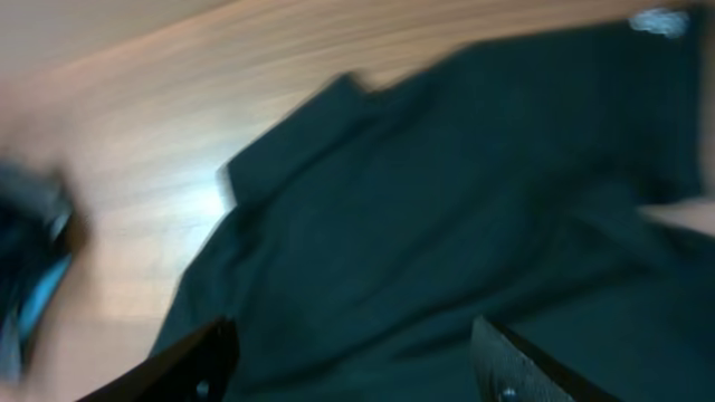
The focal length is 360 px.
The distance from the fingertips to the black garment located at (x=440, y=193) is 0.240 m.
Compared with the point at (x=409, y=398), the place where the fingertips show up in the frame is higher.
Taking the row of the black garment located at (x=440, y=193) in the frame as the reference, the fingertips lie below it.
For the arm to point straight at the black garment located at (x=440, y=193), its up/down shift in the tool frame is 0.057 m down.
